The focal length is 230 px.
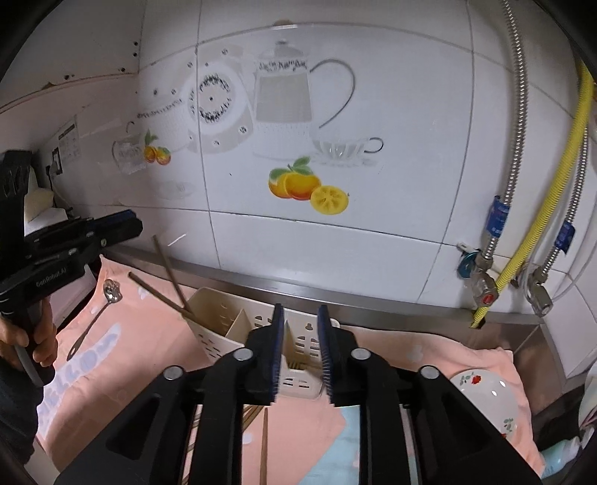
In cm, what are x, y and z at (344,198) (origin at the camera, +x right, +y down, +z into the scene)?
(5.5, -6.5, 26.3)

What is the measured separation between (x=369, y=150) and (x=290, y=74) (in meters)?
0.12

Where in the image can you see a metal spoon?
(101, 309)

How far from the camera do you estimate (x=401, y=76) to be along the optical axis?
0.543 feet

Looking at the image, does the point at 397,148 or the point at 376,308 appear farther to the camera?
the point at 376,308

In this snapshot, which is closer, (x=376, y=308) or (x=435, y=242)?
(x=435, y=242)

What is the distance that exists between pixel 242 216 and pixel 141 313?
35.0cm

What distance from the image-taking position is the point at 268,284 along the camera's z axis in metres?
0.36

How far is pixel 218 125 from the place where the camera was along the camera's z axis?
9.63 inches

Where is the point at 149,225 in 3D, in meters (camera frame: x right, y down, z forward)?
(-0.288, -0.056, 0.377)

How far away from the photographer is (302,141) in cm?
23.6

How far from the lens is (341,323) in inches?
13.38

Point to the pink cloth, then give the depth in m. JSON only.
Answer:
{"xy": [142, 358], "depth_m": 0.330}

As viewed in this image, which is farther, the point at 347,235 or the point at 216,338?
the point at 347,235

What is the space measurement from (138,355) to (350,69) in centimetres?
55.2

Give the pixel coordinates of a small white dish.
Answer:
[485, 399]

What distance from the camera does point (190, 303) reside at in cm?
27.8

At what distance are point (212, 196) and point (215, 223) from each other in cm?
4.4

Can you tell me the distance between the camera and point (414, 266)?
286 millimetres

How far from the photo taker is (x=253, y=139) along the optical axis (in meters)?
0.25

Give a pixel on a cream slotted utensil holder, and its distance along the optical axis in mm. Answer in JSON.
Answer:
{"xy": [239, 328], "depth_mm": 296}
